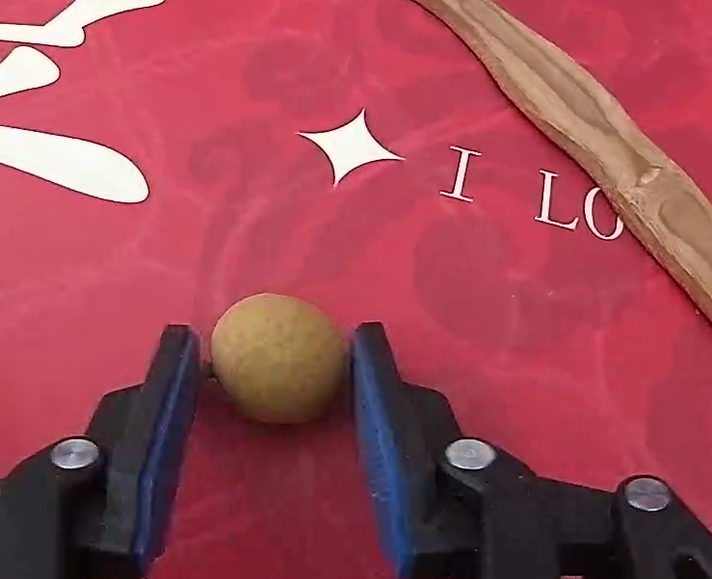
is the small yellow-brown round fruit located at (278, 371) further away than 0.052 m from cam Yes.
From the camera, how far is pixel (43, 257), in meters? 0.140
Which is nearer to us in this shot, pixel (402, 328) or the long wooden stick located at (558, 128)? pixel (402, 328)
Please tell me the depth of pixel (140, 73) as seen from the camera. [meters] 0.173
